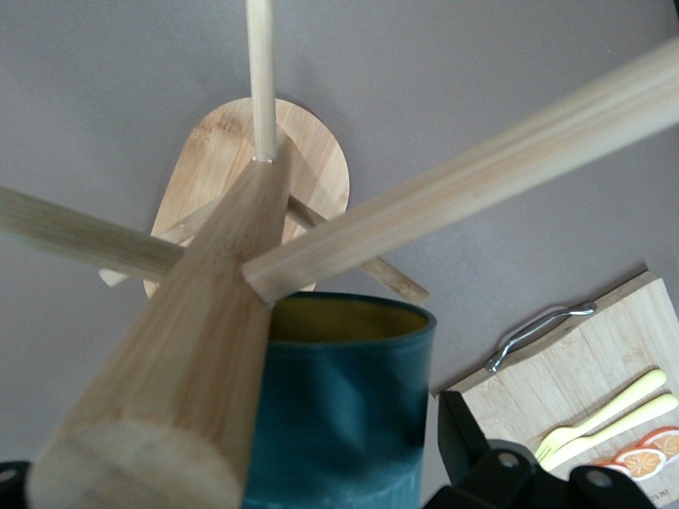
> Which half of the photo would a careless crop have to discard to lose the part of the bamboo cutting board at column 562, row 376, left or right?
right
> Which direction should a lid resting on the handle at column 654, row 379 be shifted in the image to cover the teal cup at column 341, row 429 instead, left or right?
left
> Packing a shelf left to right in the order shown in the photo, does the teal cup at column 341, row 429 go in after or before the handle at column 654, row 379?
before
